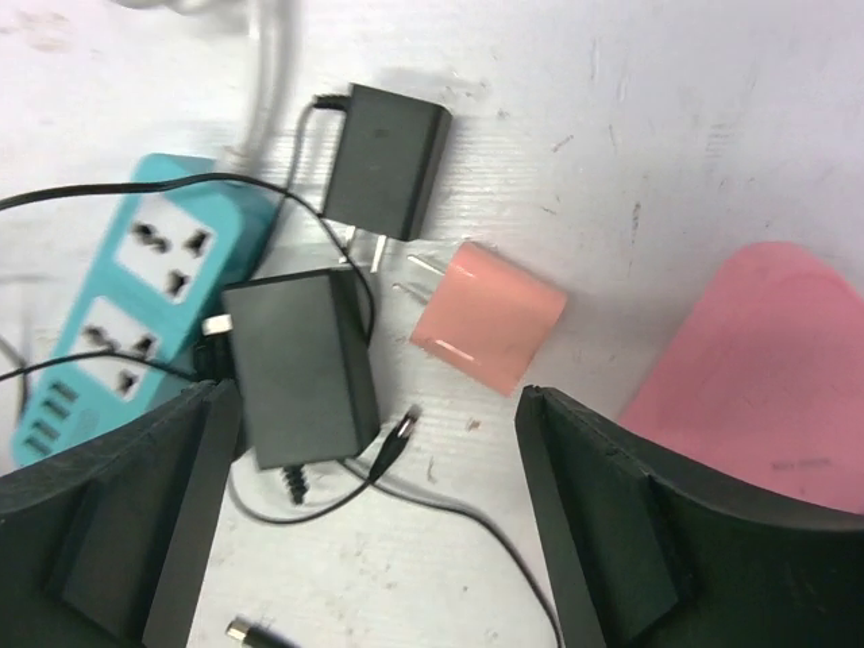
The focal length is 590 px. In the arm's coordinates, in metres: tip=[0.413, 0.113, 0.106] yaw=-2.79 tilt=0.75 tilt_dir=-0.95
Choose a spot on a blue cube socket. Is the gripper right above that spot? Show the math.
Blue cube socket: pixel (182, 246)
Going straight down, the gripper lands at: (423, 344)
Offset right in the image ≈ -0.092 m
Offset up in the image ≈ 0.036 m
Image right, in the arm's axes = (cos(yaw), sin(yaw)) = (cos(-2.79), sin(-2.79)) = (-0.939, -0.344)
Image up, in the arm's axes = (-sin(yaw), cos(yaw)) = (0.344, -0.939)
Move = offset right · image right + offset up · image up = -0.092 · (-0.939, -0.344) + 0.036 · (0.344, -0.939) = (0.099, -0.002) m
Target = tip + move = (0.413, 0.113) + (0.099, -0.002) = (0.512, 0.111) m
Length of the move = √(0.099² + (-0.002)²) = 0.099 m
Lined up (within 0.02 m)? 0.099 ≥ 0.02, so no
